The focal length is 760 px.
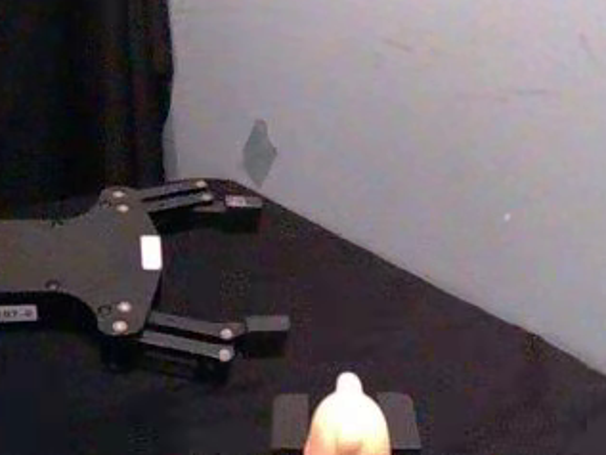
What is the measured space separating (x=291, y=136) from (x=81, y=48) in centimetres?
34.5

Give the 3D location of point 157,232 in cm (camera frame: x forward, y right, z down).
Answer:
(35.9, -6.9, 0.2)

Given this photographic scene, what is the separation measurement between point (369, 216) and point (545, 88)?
220 mm

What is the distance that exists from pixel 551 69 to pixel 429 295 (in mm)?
198

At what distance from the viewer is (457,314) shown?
0.553 metres

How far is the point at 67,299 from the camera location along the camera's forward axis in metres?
0.304

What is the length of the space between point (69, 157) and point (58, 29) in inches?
6.39

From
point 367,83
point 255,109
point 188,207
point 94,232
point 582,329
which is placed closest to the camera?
point 94,232

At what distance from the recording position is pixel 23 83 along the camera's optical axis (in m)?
0.903

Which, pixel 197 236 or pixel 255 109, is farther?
pixel 255 109

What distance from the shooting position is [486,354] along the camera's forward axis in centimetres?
50.2

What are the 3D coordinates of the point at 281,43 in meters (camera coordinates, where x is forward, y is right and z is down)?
(0.720, -0.020, -0.179)

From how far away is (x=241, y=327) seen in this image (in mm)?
308

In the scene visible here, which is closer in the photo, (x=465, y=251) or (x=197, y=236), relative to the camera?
(x=465, y=251)

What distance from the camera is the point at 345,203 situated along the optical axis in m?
0.687

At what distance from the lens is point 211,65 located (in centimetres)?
84.7

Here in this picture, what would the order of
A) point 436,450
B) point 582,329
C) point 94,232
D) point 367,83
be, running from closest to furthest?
1. point 94,232
2. point 436,450
3. point 582,329
4. point 367,83

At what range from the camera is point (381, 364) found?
1.618 ft

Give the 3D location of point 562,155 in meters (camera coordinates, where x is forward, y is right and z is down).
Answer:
(0.482, 0.168, -0.047)

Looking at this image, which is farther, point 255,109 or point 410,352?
point 255,109

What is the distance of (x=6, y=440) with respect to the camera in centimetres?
41.5

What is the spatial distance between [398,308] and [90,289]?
0.998 feet

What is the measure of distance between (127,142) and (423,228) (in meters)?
0.470
